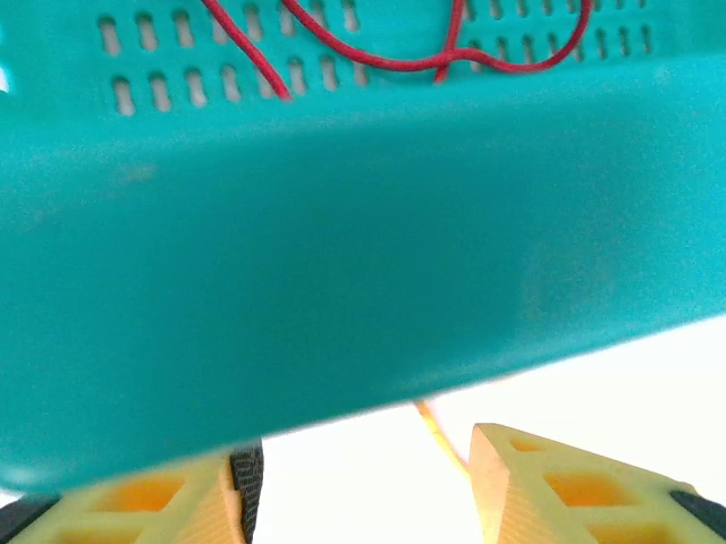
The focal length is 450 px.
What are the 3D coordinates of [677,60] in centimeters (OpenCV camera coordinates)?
(10.6, -7.3, 14.8)

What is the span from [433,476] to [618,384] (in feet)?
0.23

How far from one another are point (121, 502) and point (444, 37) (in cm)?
13.7

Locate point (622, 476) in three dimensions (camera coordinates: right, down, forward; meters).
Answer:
(0.040, 0.031, 0.068)

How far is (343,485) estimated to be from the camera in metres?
0.13

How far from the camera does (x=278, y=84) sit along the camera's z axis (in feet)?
0.39

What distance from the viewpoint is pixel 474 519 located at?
138 millimetres

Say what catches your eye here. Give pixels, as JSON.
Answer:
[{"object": "thin orange wire", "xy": [436, 428]}, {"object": "red cable", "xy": [385, 62]}]

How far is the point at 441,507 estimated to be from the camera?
13.6cm

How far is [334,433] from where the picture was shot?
12.8cm

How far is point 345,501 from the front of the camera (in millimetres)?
129

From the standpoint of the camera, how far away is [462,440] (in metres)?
0.14

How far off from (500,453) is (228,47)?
0.12 m

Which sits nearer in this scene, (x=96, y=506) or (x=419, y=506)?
(x=96, y=506)

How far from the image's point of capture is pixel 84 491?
0.06 metres

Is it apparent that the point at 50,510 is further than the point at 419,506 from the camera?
No

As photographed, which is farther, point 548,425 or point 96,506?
point 548,425

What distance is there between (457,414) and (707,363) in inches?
3.81
